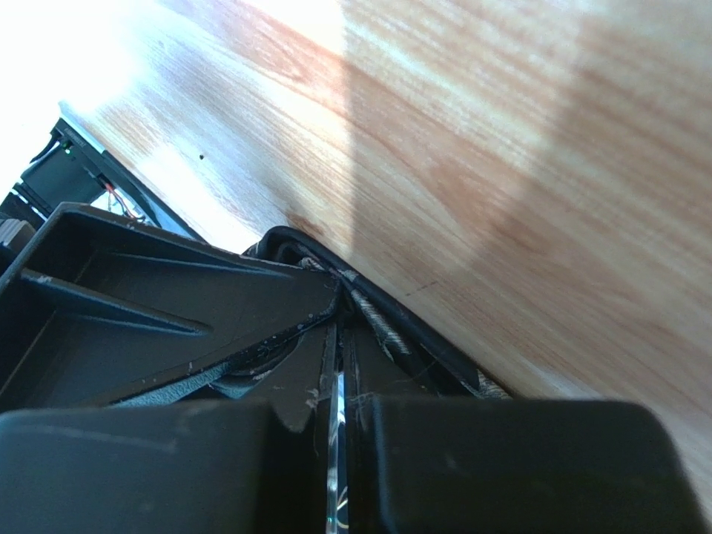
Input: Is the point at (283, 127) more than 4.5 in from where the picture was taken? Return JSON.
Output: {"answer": false}
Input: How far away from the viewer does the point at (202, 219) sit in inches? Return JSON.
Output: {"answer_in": 11.2}
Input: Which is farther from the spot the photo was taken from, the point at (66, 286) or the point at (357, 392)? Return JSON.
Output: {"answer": "point at (66, 286)"}
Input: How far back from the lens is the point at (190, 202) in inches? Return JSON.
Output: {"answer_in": 10.5}
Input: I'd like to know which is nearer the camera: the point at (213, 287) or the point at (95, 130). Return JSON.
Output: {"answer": "point at (213, 287)"}
